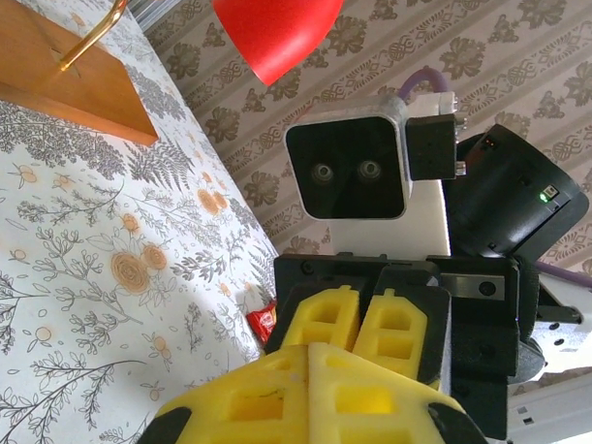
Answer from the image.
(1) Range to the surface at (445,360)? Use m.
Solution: About 0.108 metres.
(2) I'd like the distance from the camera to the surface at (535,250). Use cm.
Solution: I'd say 21.3 centimetres.
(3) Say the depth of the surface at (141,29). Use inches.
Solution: Depth: 28.0 inches.
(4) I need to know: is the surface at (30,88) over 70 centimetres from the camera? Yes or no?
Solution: No.
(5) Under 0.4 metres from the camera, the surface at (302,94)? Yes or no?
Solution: No.
